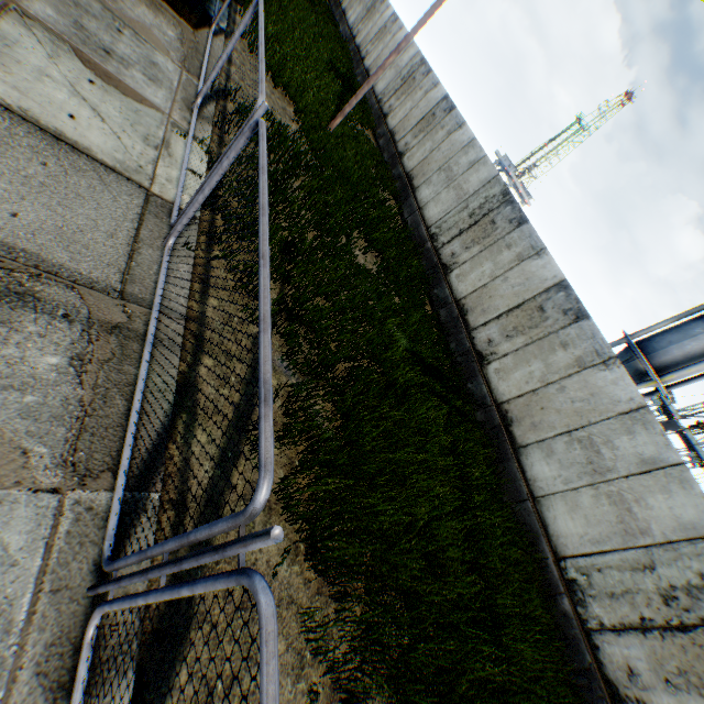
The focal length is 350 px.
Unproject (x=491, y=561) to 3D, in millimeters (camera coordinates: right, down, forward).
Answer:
(2573, 3874, 6508)

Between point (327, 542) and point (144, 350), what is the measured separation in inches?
115

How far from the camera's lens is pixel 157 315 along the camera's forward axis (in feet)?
12.6

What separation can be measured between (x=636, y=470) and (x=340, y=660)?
22.8ft

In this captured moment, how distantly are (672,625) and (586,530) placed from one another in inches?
69.2

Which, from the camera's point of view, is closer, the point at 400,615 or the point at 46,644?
the point at 46,644

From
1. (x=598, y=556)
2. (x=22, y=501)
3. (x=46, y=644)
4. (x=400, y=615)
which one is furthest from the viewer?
(x=598, y=556)

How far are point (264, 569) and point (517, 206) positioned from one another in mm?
11772

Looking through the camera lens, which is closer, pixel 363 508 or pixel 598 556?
pixel 363 508

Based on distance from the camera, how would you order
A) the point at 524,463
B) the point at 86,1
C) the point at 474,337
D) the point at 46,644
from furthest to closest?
the point at 474,337
the point at 524,463
the point at 86,1
the point at 46,644

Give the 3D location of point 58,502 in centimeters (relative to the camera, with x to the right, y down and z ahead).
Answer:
(-223, 114, 267)

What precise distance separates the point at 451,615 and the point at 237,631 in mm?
3308

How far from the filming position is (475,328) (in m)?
10.7

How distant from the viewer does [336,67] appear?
17328mm

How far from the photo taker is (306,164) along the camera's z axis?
920 cm

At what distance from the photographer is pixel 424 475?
639 centimetres

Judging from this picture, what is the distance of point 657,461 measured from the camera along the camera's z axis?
7.02 m

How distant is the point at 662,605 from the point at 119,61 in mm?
13176

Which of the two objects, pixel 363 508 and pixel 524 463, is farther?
pixel 524 463

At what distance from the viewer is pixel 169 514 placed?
11.0 ft

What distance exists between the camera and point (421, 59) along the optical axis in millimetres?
17406

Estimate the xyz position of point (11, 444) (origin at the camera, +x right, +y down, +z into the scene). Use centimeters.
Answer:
(-254, 69, 263)

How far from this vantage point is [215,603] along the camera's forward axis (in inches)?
129
